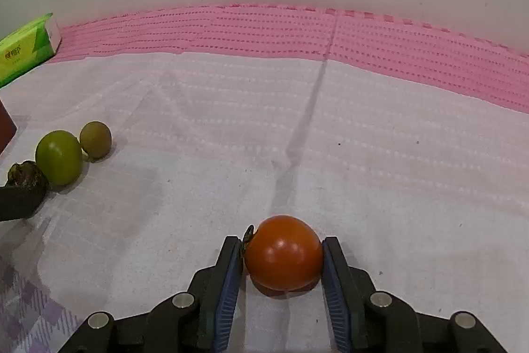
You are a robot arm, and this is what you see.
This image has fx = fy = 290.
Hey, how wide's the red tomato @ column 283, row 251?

Best guess: 30 mm.

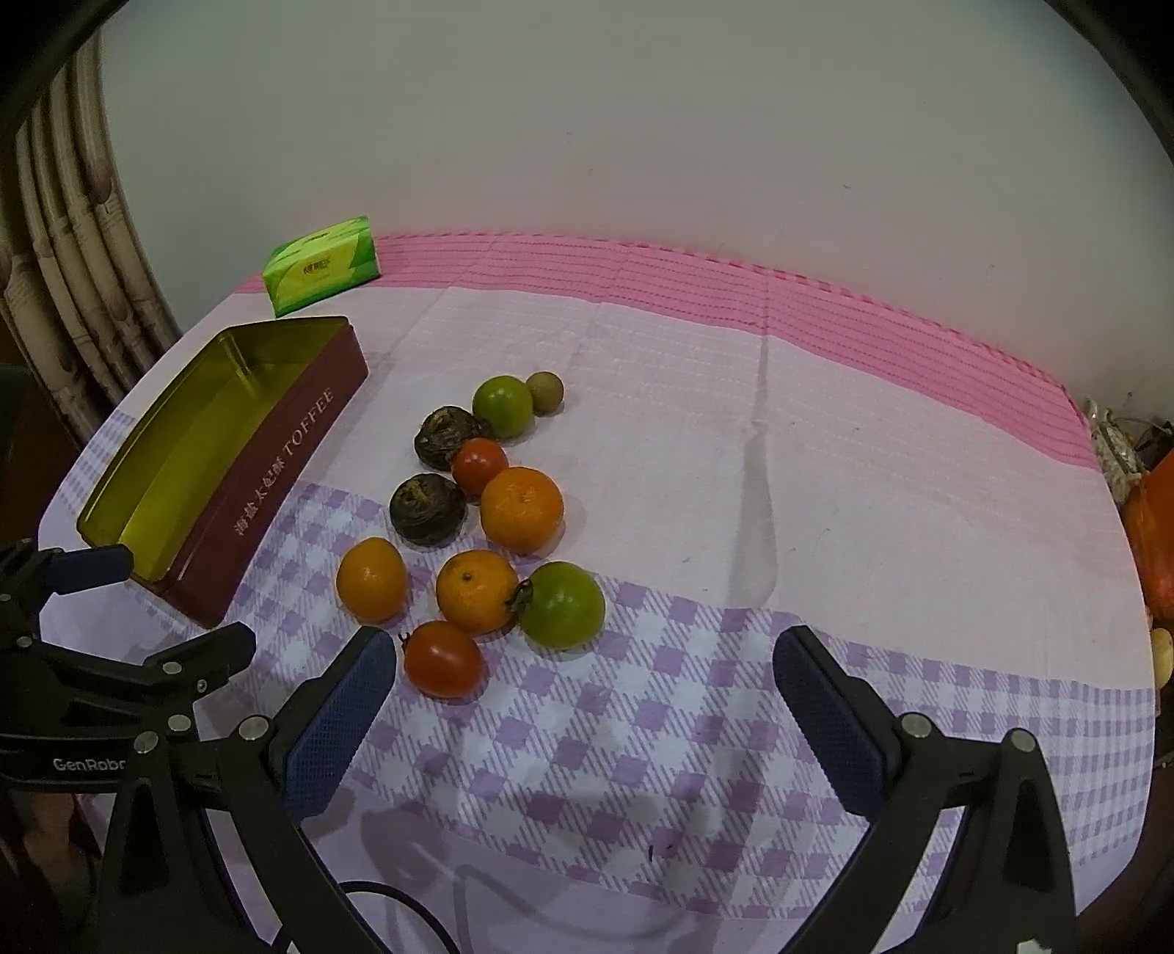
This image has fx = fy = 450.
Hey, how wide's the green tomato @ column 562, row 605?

Best guess: 36 mm.

